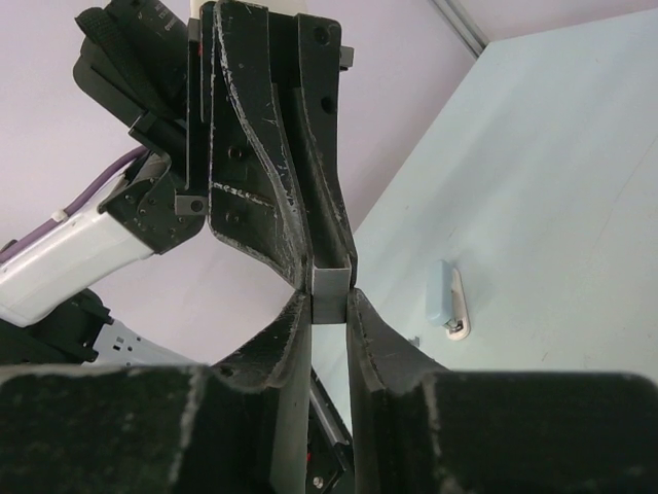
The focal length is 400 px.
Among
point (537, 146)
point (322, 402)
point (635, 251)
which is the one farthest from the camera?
point (322, 402)

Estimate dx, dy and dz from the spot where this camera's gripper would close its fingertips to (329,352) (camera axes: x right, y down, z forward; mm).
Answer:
(-6, 159, 537)

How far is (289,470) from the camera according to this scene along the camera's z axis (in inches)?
2.78

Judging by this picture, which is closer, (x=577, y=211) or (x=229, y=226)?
(x=229, y=226)

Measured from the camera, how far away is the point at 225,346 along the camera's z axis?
840 mm

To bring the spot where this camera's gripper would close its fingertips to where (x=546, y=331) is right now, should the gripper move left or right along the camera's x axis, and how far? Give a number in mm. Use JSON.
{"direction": "right", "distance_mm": 223}

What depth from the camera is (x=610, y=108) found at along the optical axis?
0.500 meters

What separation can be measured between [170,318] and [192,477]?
32.31 inches

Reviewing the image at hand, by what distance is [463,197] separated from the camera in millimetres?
634

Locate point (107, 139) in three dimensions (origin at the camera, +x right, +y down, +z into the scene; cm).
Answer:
(-36.6, -17.7, 64.4)

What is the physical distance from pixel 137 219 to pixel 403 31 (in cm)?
64.7

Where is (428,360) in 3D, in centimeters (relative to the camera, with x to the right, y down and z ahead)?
(2.0, 2.3, 8.3)

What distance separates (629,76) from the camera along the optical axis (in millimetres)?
501

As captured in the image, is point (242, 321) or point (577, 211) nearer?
point (577, 211)

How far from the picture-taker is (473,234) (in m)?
0.573

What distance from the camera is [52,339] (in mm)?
400

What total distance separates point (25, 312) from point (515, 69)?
0.786 m

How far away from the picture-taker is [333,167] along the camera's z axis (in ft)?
0.575

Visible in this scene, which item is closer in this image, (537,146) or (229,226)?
(229,226)

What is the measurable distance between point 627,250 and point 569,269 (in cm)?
5.6

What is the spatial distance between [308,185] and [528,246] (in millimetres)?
408

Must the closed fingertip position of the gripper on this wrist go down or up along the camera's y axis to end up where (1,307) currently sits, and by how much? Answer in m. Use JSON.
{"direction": "down", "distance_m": 0.036}

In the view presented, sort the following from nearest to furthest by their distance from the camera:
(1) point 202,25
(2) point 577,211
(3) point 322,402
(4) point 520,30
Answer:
1. (1) point 202,25
2. (2) point 577,211
3. (3) point 322,402
4. (4) point 520,30

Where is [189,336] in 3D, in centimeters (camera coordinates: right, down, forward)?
(-29.0, 17.5, 80.8)

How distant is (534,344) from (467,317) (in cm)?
9.5

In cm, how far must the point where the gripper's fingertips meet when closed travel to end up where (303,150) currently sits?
6.7

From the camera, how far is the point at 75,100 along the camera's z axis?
2.018 ft
